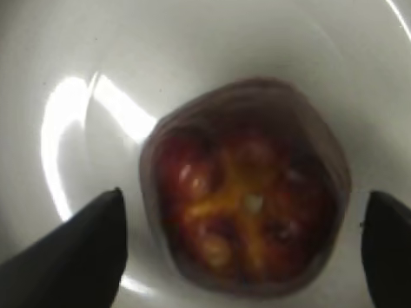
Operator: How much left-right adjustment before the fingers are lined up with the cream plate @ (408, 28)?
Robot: right by 7.3 cm
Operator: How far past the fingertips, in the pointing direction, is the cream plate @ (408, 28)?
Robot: 8.9 cm
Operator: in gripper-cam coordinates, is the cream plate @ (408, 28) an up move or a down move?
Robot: up
